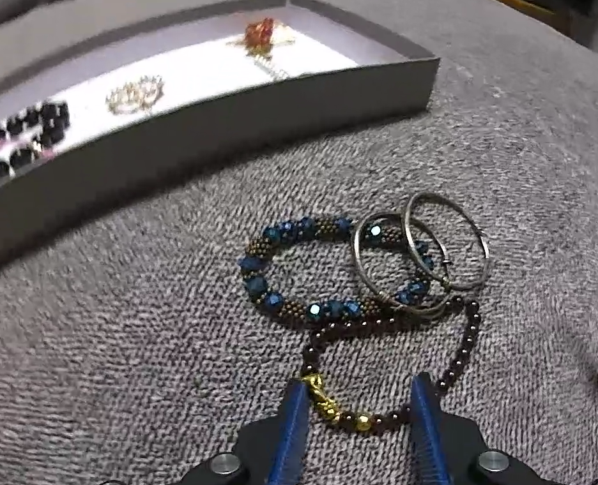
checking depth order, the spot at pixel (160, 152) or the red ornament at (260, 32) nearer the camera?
The spot at pixel (160, 152).

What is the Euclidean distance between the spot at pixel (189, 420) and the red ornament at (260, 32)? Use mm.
277 mm.

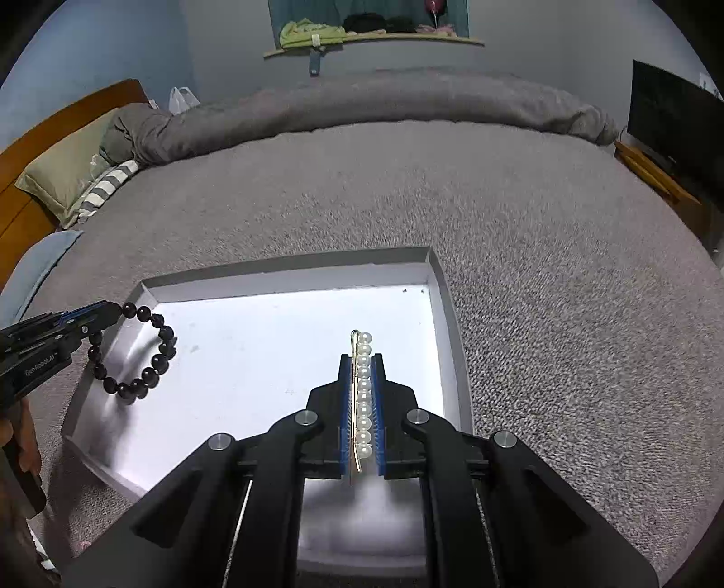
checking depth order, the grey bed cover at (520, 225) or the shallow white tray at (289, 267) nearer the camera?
The shallow white tray.

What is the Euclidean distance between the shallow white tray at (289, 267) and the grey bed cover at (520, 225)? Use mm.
228 mm.

